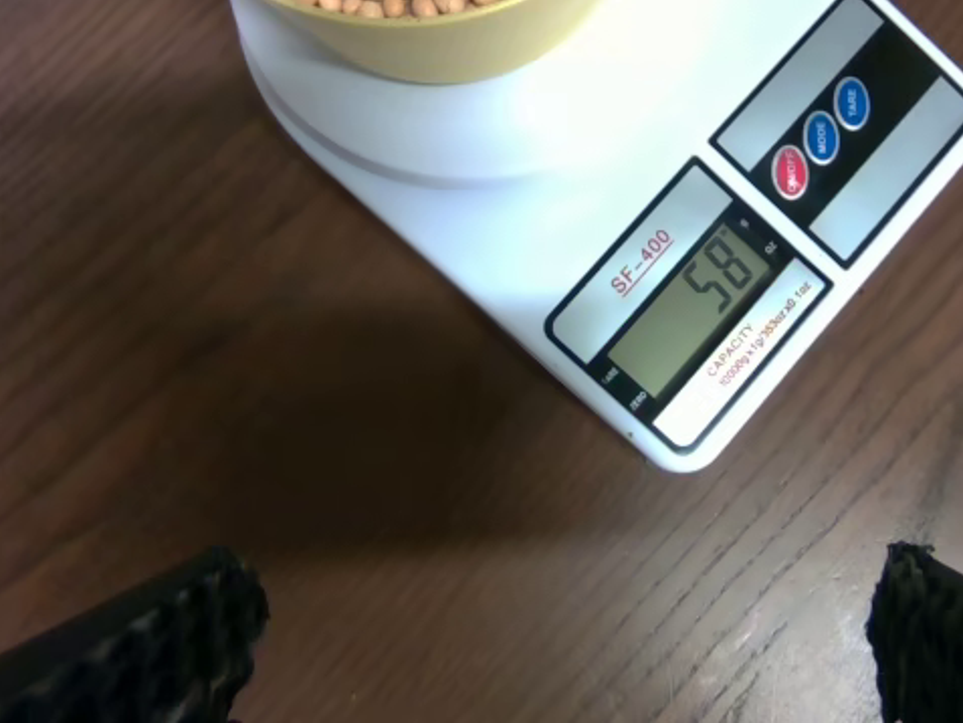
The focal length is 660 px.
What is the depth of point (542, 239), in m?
0.184
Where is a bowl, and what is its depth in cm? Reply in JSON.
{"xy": [471, 45], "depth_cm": 14.5}
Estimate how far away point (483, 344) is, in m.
0.202
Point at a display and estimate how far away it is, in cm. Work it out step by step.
Pixel: (725, 269)
Endpoints: (628, 375), (750, 246)
Size in the image = sqrt((750 - 628)^2 + (375 - 246)^2) = 178 px
Physical size ≈ 5.2 cm
Depth = focal length * physical size / size in the image = 660 * 5.2 / 178 = 19.3 cm
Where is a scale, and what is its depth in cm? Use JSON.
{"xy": [659, 190], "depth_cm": 18.8}
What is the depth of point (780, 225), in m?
0.190
